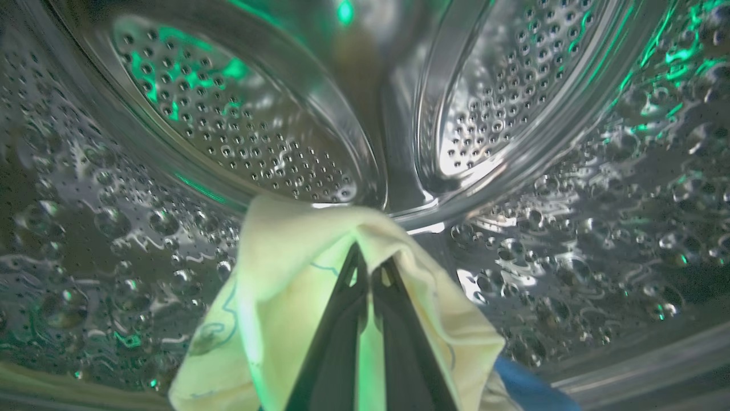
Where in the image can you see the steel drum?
(227,131)

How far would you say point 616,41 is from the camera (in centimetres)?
18.1

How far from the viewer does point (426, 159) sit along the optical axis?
0.244m

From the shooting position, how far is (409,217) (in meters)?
0.278
